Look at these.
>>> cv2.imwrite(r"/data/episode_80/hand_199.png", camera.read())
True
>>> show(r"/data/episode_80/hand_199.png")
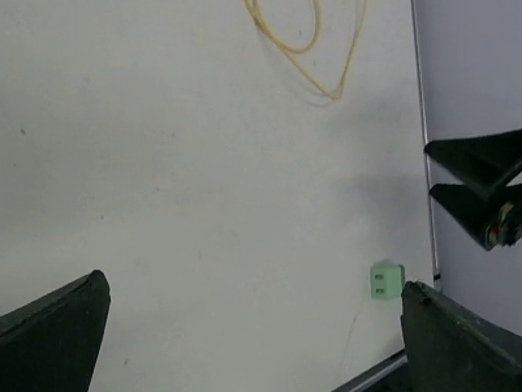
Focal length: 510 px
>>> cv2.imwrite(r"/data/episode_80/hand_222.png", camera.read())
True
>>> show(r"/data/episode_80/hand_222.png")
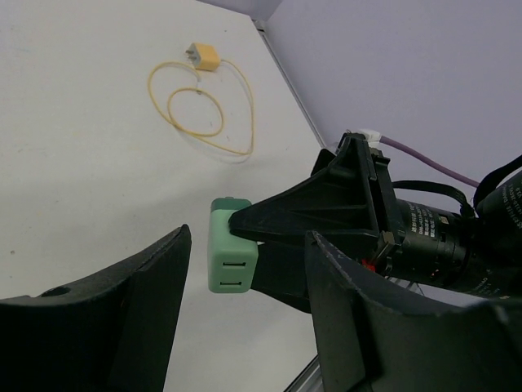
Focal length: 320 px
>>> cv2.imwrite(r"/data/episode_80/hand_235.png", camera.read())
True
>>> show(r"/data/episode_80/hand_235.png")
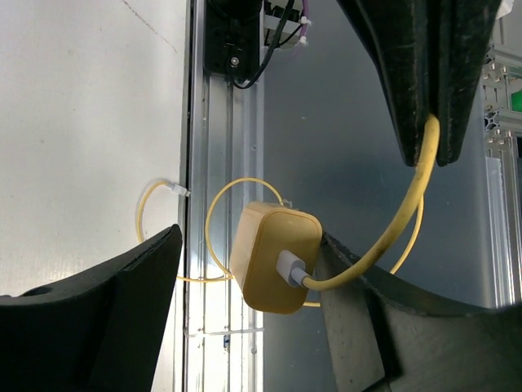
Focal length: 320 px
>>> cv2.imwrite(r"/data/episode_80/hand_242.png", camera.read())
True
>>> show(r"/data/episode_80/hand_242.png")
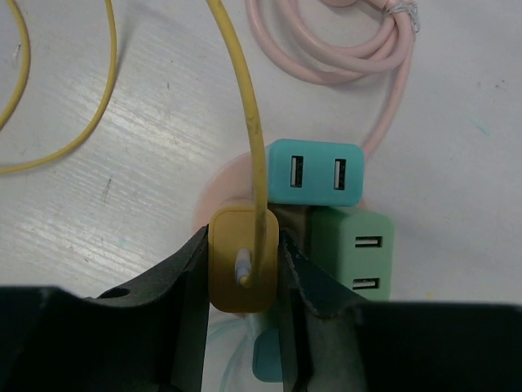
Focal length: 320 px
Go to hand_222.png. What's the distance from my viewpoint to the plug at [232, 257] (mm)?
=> 175 mm
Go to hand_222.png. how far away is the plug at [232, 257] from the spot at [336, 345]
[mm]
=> 95 mm
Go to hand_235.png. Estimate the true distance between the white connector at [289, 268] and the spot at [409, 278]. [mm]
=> 418 mm
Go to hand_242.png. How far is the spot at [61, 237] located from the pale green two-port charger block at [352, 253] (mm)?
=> 160 mm
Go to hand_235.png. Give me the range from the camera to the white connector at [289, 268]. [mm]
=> 116 mm
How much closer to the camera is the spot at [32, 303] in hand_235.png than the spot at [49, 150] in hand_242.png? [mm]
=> 114 mm
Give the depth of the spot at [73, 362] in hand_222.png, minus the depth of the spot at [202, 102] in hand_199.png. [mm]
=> -395 mm
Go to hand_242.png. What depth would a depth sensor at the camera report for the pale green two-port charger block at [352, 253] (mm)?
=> 134 mm
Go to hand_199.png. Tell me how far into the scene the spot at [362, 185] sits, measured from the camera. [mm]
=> 644 mm
